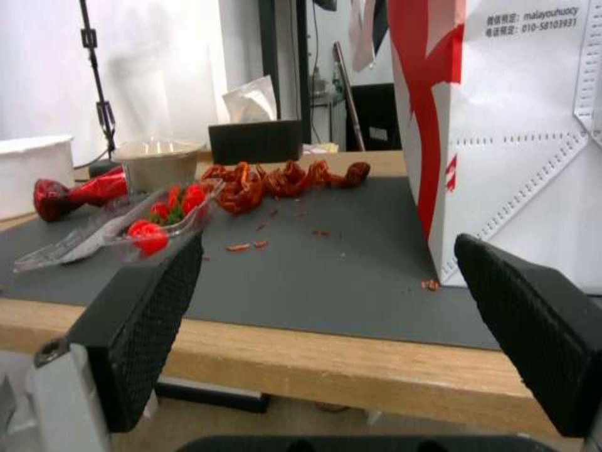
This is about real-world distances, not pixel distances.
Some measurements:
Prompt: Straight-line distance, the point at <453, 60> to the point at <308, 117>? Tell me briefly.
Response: Roughly 49.5 inches in a straight line.

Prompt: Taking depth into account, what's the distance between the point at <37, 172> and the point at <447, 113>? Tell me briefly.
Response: Around 26.0 inches, point to point.

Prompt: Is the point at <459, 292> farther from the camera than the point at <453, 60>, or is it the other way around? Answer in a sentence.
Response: My answer is the point at <459, 292>.

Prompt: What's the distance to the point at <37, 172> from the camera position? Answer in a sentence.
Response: The depth is 21.2 inches.

